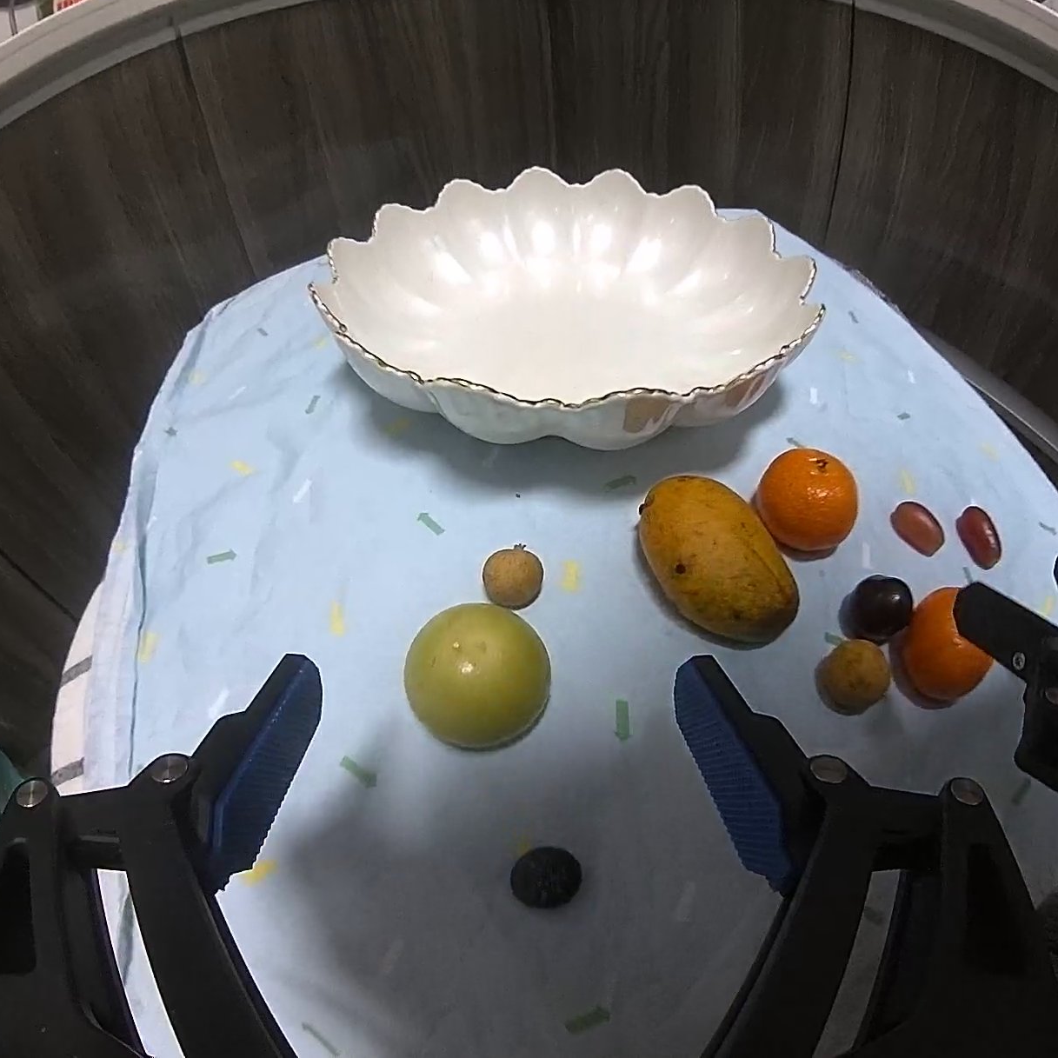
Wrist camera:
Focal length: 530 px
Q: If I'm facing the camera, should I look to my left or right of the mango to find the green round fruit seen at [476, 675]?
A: right
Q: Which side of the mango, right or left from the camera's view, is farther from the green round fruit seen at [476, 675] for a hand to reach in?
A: right
